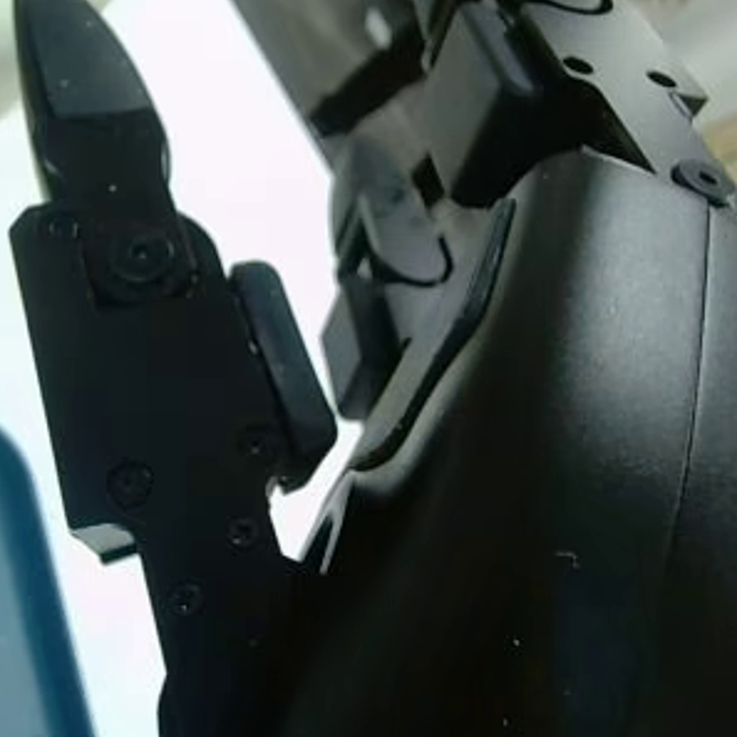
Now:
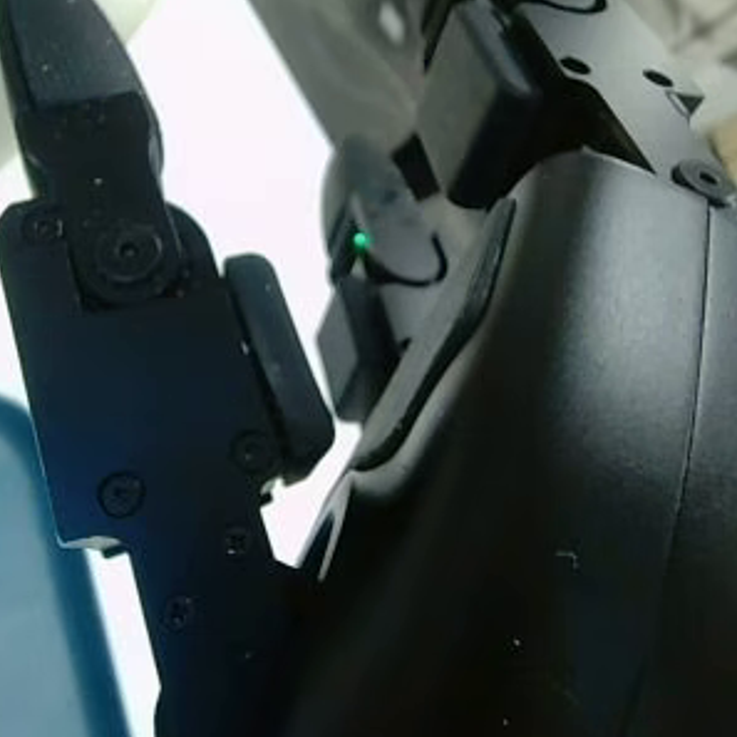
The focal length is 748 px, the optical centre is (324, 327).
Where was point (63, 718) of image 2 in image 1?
out of view
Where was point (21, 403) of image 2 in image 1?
out of view
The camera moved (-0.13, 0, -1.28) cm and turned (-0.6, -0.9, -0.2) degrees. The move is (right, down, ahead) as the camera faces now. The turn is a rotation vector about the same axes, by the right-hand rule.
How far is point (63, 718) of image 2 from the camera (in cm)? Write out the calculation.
In image 1: out of view, so can't triangulate
Depth by eye ≈ 24.5 cm
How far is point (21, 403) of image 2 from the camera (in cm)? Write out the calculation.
In image 1: out of view, so can't triangulate
Depth by eye ≈ 26.9 cm
